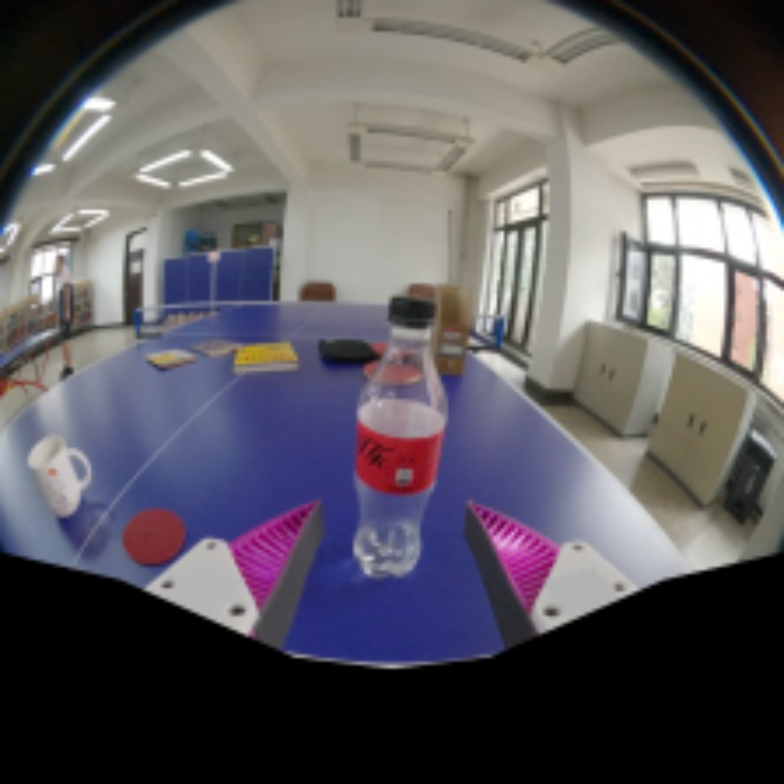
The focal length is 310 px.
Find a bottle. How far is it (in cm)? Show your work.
Pixel: (400, 411)
Opposite edges: (357, 435), (441, 439)
Size in the image = √((441 − 357)² + (439 − 435)²) = 84 px
Real size ≈ 5.6 cm
Depth = focal length × real size / size in the image = 310 × 5.6 / 84 = 20.7 cm
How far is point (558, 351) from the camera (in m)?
2.845
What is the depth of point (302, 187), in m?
5.017
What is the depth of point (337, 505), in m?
0.344
